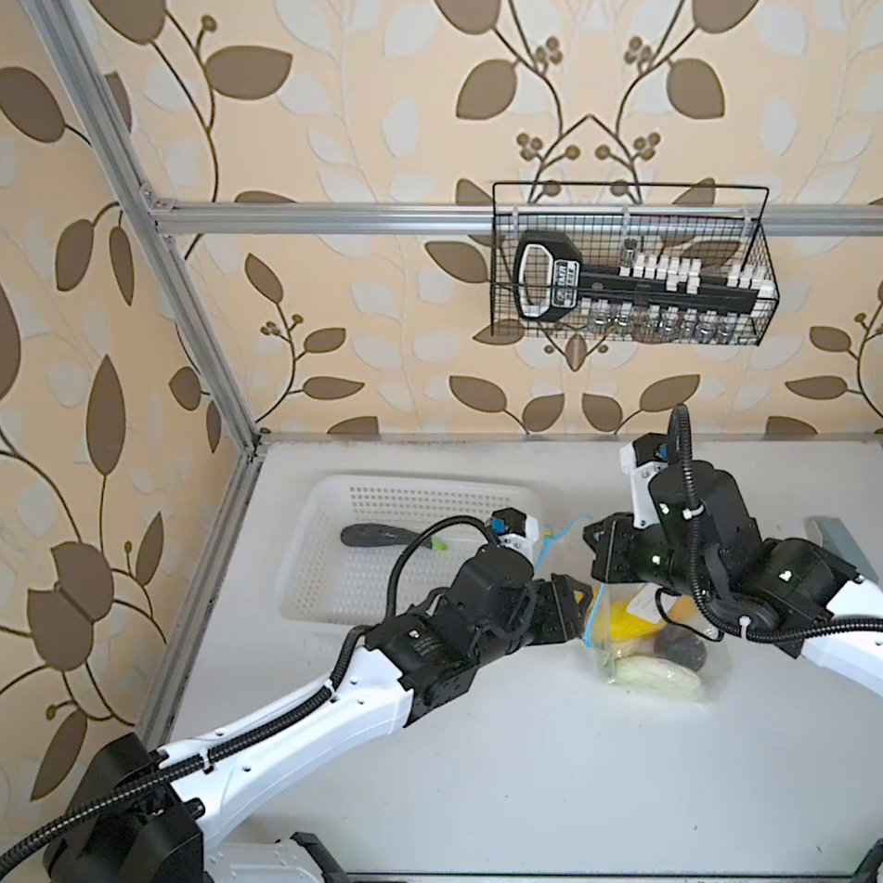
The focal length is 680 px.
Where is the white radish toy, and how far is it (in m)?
(668, 679), 0.880 m
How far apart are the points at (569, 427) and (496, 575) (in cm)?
70.6
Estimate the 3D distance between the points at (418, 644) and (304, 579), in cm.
44.5
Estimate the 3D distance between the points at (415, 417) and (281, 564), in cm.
39.9
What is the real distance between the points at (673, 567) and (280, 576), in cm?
57.5
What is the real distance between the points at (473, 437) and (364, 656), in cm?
73.6
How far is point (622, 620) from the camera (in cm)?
85.2
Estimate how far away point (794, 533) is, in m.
1.10
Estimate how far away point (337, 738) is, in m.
0.51
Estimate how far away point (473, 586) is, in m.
0.59
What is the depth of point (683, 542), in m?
0.56
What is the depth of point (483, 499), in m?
1.03
